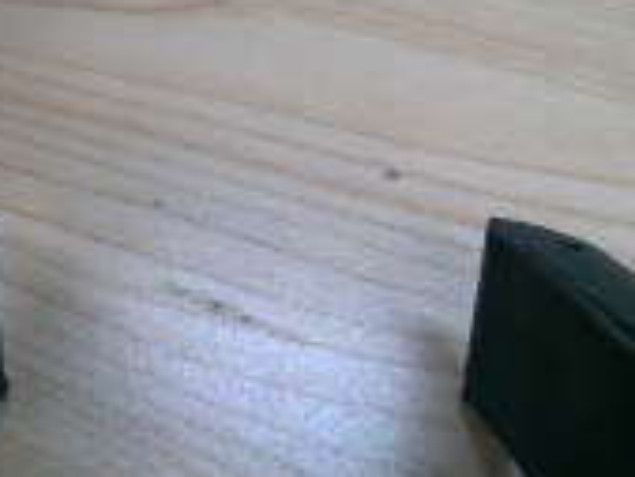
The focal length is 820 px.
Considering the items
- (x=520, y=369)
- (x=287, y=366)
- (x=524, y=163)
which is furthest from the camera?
(x=524, y=163)

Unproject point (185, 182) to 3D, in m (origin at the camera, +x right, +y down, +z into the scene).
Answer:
(-0.020, -0.008, 0.122)

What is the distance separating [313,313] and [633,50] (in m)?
0.076

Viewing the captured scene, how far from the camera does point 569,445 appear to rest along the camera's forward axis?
80 millimetres

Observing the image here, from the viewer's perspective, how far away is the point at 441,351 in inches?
4.56

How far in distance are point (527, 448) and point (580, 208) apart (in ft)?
0.179

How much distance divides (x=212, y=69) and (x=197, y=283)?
0.128 feet

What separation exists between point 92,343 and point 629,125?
0.302ft

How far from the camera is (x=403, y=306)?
11.8 cm

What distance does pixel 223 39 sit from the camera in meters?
0.137

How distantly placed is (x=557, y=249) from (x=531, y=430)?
0.059ft

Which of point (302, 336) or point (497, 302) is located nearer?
point (497, 302)

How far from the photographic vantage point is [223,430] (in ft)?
0.344

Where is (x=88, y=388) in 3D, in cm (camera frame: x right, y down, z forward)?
(-3.0, 2.0, 10.4)

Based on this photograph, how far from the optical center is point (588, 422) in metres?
0.077

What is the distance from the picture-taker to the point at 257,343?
0.111 m

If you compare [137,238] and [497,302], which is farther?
[137,238]

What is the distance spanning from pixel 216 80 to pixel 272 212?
0.085 feet

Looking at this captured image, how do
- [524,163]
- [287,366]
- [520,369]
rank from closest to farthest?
[520,369]
[287,366]
[524,163]

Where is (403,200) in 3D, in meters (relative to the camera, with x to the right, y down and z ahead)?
(0.012, -0.006, 0.127)

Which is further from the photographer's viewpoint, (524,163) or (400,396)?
(524,163)

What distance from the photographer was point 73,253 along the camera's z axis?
113 mm

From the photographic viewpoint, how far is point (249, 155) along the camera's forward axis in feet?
0.413
